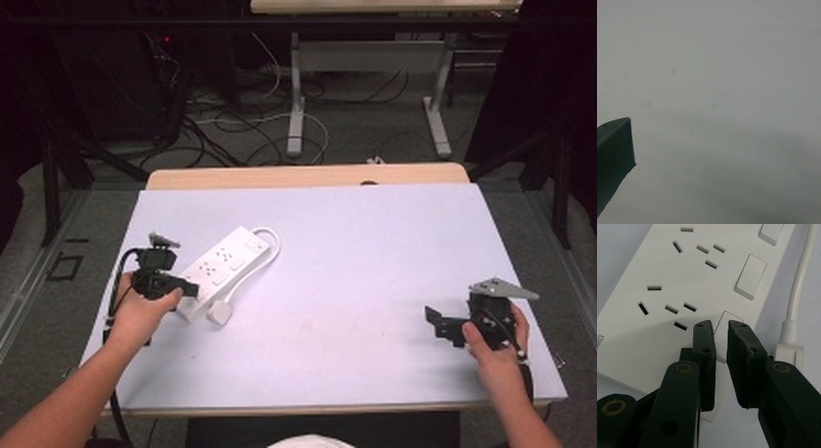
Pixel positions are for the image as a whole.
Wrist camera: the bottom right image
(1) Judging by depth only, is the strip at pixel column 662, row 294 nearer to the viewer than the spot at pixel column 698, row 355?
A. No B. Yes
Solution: A
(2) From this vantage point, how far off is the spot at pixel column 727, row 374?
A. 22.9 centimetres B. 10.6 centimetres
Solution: B
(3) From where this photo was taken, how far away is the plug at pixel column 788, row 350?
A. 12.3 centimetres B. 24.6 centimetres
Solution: A
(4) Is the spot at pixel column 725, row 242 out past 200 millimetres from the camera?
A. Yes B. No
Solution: B
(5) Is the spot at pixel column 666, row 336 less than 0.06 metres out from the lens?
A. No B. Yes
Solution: A
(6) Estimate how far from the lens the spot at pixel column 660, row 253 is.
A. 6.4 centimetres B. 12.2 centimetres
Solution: B
